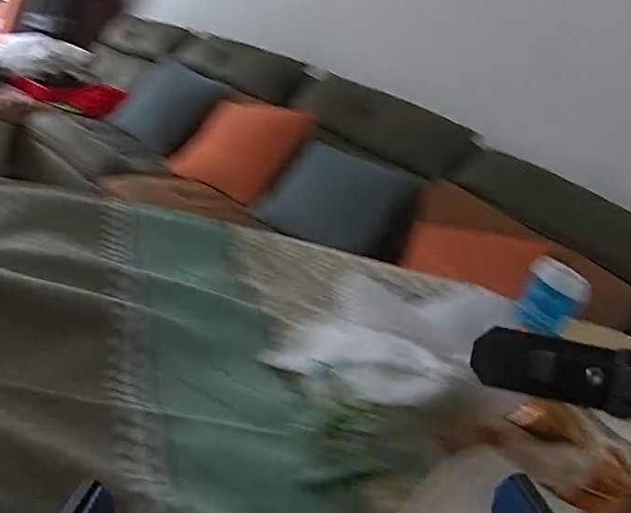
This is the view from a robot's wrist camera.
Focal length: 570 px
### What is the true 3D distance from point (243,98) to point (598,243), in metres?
~1.38 m.

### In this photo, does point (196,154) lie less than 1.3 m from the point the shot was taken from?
No.

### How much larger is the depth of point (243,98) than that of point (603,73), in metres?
~0.52 m.

